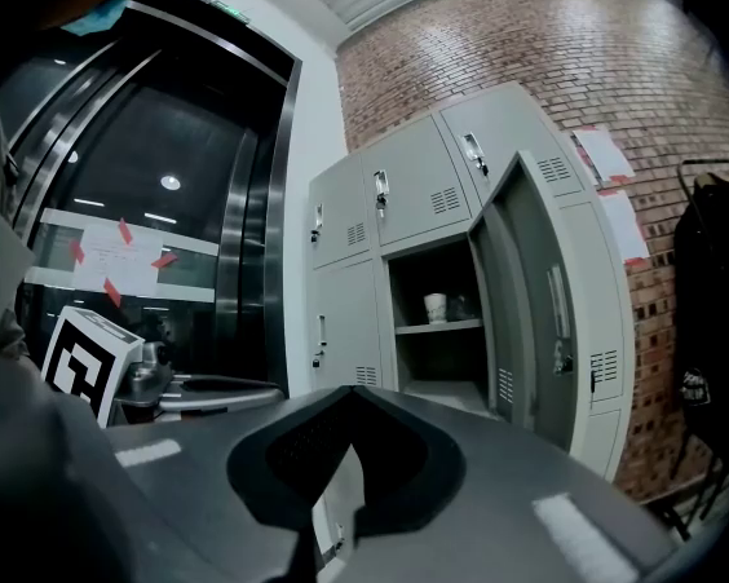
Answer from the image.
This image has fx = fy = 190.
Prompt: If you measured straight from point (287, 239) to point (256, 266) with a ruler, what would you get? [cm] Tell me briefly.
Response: Just about 16.5 centimeters.

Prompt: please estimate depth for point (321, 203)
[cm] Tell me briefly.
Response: 74.0 centimeters from the camera.

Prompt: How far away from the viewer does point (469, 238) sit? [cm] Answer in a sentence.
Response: Point (469, 238) sits about 42.0 centimeters away.

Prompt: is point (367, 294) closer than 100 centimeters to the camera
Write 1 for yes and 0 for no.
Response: 1

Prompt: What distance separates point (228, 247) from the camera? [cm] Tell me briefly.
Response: Estimated at 67.9 centimeters.

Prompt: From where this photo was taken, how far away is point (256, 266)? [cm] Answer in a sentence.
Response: I'd say 62.6 centimeters.

